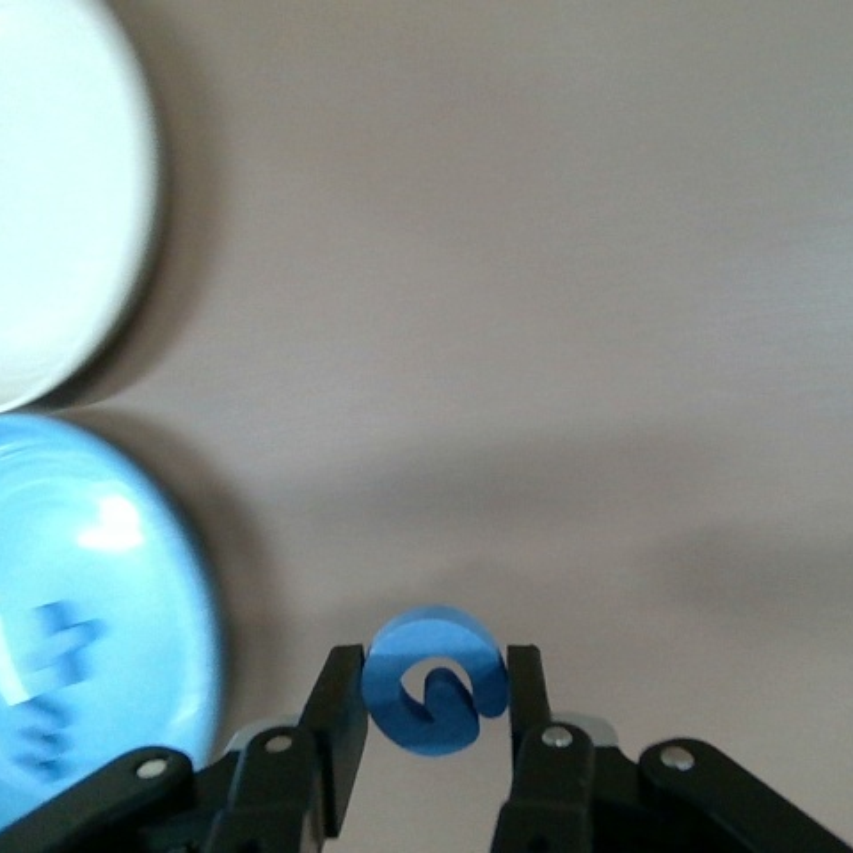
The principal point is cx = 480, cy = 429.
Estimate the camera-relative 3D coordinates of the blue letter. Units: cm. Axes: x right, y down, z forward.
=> -1.0, 5.4, 14.5
